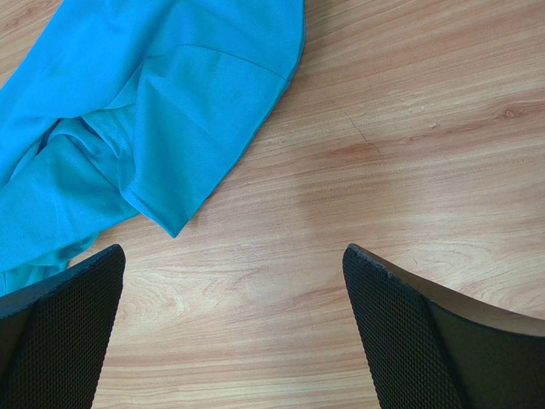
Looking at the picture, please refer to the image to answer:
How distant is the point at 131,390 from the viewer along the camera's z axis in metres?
0.31

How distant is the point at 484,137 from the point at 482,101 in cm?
2.2

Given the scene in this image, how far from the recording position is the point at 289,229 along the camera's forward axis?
0.26m

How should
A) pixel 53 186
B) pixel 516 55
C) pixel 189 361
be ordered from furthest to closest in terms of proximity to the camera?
1. pixel 189 361
2. pixel 53 186
3. pixel 516 55

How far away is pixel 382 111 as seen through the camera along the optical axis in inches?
9.55

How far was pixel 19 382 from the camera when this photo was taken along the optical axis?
7.2cm

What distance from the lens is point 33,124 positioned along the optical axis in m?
0.28

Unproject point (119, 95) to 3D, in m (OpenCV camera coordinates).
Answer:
(-0.111, -0.079, 0.255)

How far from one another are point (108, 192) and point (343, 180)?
0.579 feet

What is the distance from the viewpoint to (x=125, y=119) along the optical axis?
271 mm

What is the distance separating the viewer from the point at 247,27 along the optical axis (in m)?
0.23

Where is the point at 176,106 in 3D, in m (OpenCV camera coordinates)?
(-0.069, -0.070, 0.256)

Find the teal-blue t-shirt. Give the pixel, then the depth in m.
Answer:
(134, 119), 0.267 m

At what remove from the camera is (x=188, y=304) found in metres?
0.29

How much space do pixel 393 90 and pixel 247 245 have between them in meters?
0.14

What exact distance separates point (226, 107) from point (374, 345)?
188 mm

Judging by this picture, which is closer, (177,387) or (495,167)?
(495,167)

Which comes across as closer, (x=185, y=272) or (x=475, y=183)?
(x=475, y=183)
